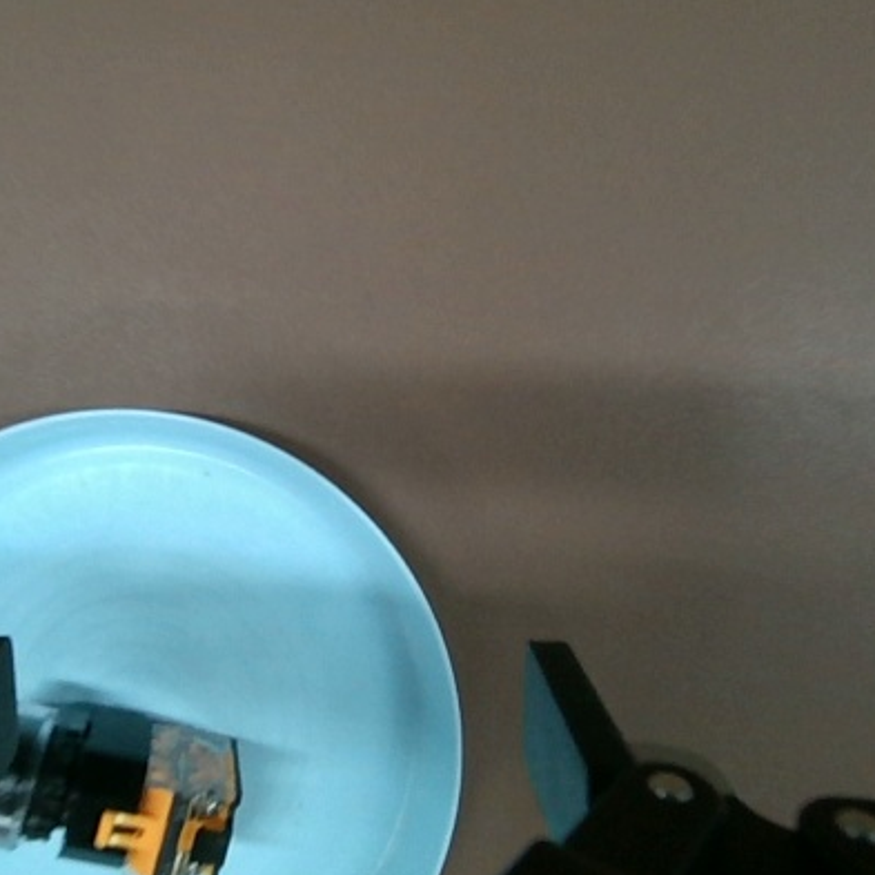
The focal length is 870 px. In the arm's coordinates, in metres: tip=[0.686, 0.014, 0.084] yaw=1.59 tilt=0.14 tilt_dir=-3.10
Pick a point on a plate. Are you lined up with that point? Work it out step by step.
Plate: at (208, 528)
Going straight down, the gripper lands at: (289, 593)
Gap right in the image ≈ -0.024 m
Gap up in the image ≈ 0.018 m
Image right, in the arm's axes = (cos(yaw), sin(yaw)) = (cos(1.59), sin(1.59)) = (-0.019, 1.000)
Image up, in the arm's axes = (-sin(yaw), cos(yaw)) = (-1.000, -0.019)
Move = gap right * image right + gap up * image up = -0.024 * (-0.019, 1.000) + 0.018 * (-1.000, -0.019) = (-0.018, -0.024) m
New position = tip + move = (0.686, 0.014) + (-0.018, -0.024) = (0.668, -0.010) m
Distance to move = sqrt((-0.018)^2 + (-0.024)^2) = 0.030 m
Lined up (within 0.02 m)? 0.030 >= 0.02, so no
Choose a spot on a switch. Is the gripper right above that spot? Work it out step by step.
Switch: at (132, 798)
Going straight down, the gripper lands at: (289, 593)
Gap right in the image ≈ -0.040 m
Gap up in the image ≈ -0.045 m
Image right, in the arm's axes = (cos(yaw), sin(yaw)) = (cos(1.59), sin(1.59)) = (-0.019, 1.000)
Image up, in the arm's axes = (-sin(yaw), cos(yaw)) = (-1.000, -0.019)
Move = gap right * image right + gap up * image up = -0.040 * (-0.019, 1.000) + (-0.045) * (-1.000, -0.019) = (0.046, -0.039) m
New position = tip + move = (0.686, 0.014) + (0.046, -0.039) = (0.732, -0.025) m
Distance to move = sqrt(0.046^2 + (-0.039)^2) = 0.060 m
Lined up (within 0.02 m)? 0.060 >= 0.02, so no
